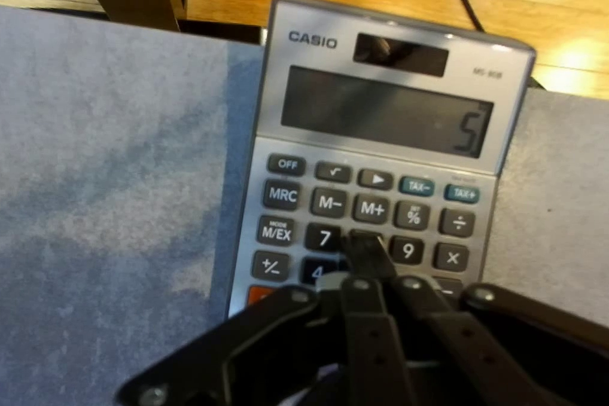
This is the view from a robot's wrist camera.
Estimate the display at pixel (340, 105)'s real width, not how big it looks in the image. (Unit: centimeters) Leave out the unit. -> 2.2
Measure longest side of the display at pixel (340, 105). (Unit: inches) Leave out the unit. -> 3.2
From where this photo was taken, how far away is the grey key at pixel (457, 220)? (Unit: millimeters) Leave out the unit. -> 178
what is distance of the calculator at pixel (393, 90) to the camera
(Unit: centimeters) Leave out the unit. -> 17.0
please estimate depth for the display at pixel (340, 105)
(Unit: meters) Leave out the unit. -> 0.170
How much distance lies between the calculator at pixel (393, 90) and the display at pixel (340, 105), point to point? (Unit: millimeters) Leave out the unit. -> 21
